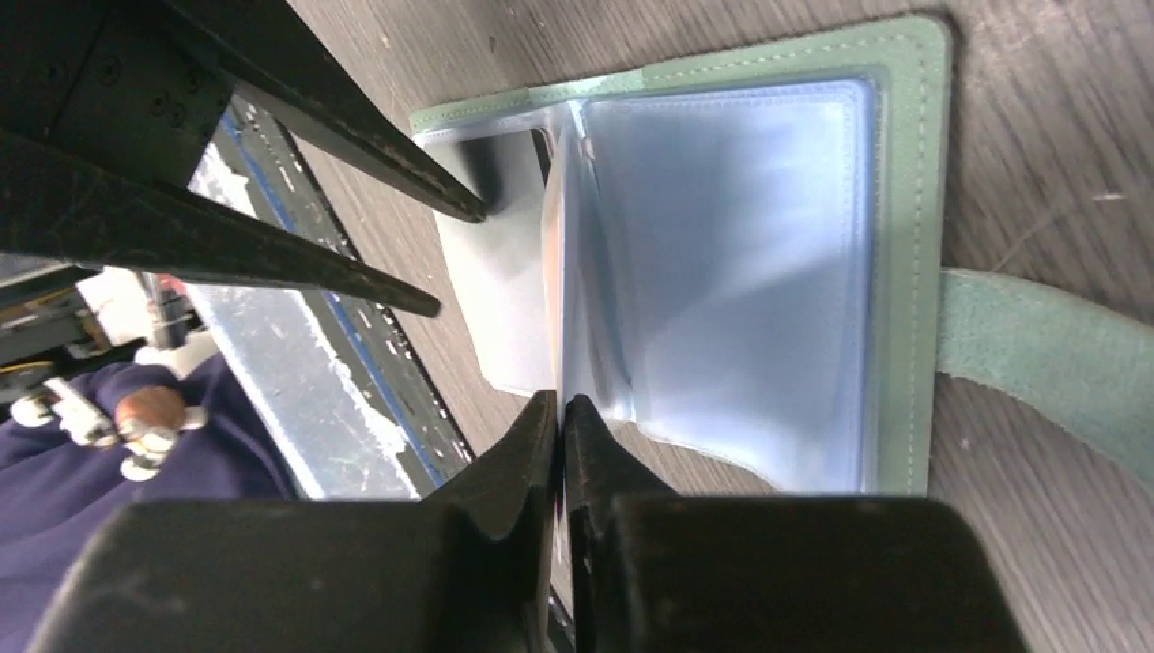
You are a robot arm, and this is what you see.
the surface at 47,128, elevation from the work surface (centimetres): 10.1
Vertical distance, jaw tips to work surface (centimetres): 3.7
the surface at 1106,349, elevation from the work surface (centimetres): 0.0
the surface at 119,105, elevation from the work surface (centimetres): 8.7
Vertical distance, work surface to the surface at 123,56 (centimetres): 8.3
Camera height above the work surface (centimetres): 11.4
